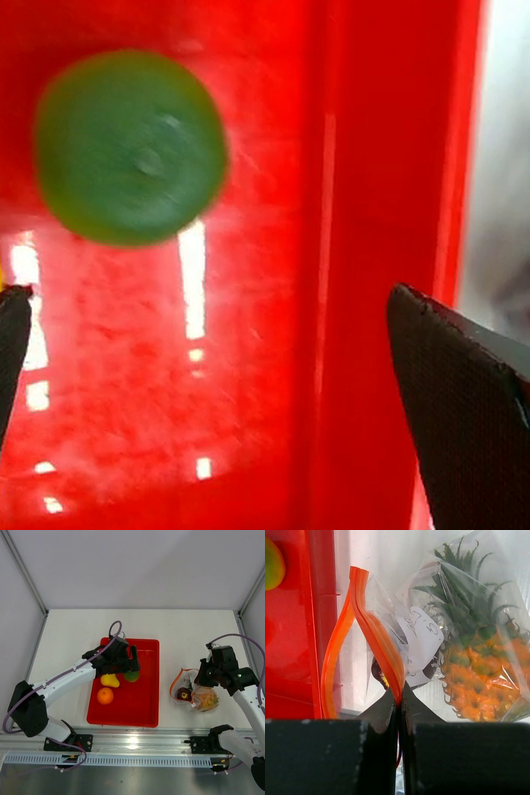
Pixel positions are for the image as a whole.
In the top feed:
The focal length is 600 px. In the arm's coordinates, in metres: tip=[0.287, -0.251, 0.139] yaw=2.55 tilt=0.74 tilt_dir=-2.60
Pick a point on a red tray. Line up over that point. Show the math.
Red tray: at (391, 85)
Spot straight below the gripper: (134, 227)
Offset right in the image ~ 0.116 m
Offset up in the image ~ 0.048 m
Image right, in the arm's axes = (cos(yaw), sin(yaw)) = (cos(2.55), sin(2.55)) = (-0.830, 0.558)
Image up, in the arm's axes = (-sin(yaw), cos(yaw)) = (-0.558, -0.830)
Move = offset right * image right + offset up * image up = 0.116 * (-0.830, 0.558) + 0.048 * (-0.558, -0.830) = (-0.123, 0.025) m
Goal = tip + move = (0.287, -0.251) + (-0.123, 0.025) = (0.164, -0.226) m
Length of the move = sqrt((-0.123)**2 + 0.025**2) = 0.126 m
Already lined up (within 0.02 m)? 0.126 >= 0.02, so no
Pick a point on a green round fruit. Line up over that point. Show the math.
Green round fruit: at (130, 146)
Spot straight below the gripper: (134, 227)
Offset right in the image ~ -0.001 m
Offset up in the image ~ 0.030 m
Image right, in the arm's axes = (cos(yaw), sin(yaw)) = (cos(2.55), sin(2.55)) = (-0.830, 0.558)
Image up, in the arm's axes = (-sin(yaw), cos(yaw)) = (-0.558, -0.830)
Move = offset right * image right + offset up * image up = -0.001 * (-0.830, 0.558) + 0.030 * (-0.558, -0.830) = (-0.016, -0.025) m
Goal = tip + move = (0.287, -0.251) + (-0.016, -0.025) = (0.271, -0.276) m
Length of the move = sqrt((-0.016)**2 + (-0.025)**2) = 0.030 m
Already lined up (within 0.02 m)? 0.030 >= 0.02, so no
